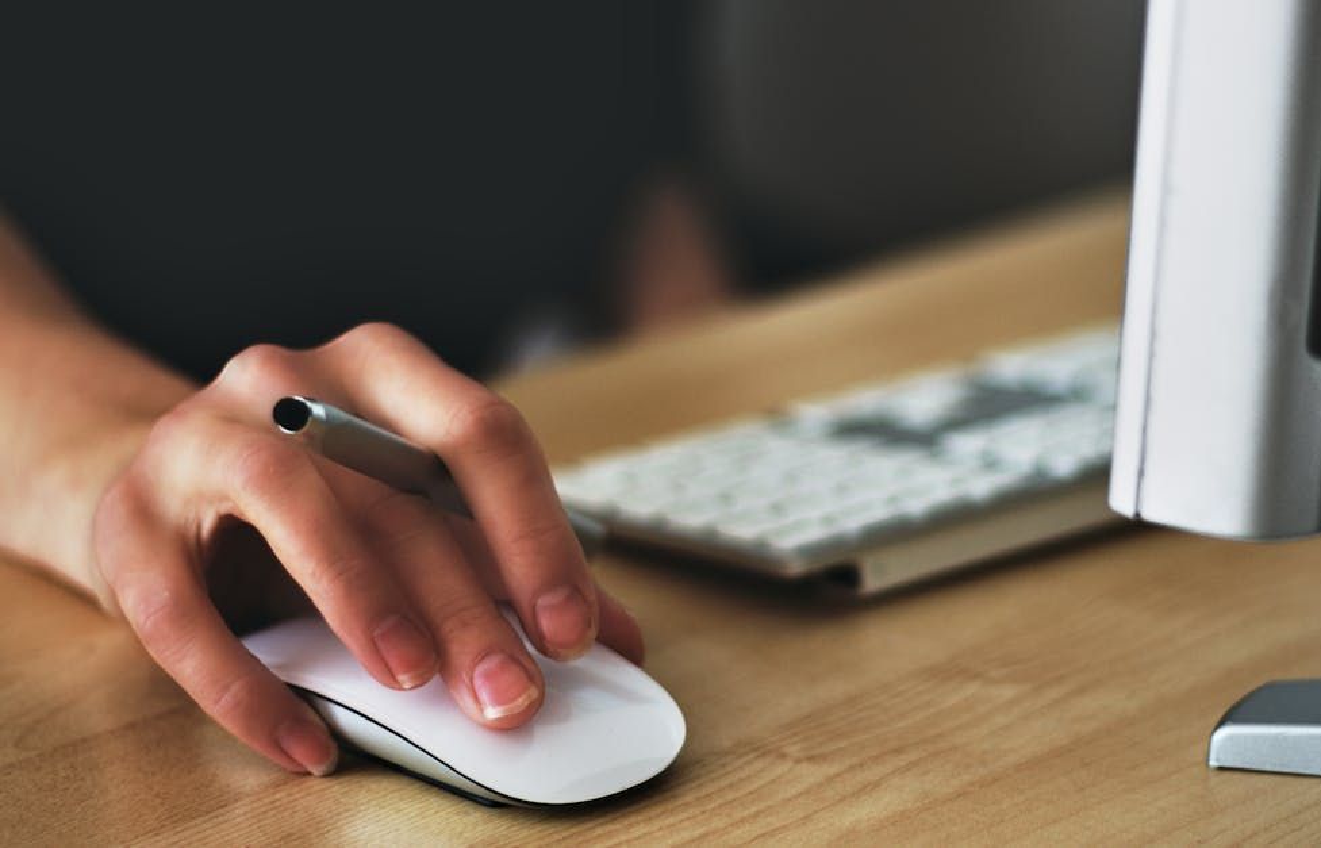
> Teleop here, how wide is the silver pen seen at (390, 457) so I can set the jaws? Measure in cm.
roughly 1.1 cm
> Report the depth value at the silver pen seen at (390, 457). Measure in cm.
Its depth is about 59.2 cm.
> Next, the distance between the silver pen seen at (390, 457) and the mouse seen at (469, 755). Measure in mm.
Around 74 mm, point to point.
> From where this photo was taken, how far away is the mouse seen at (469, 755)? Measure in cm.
Looks like 56.5 cm.
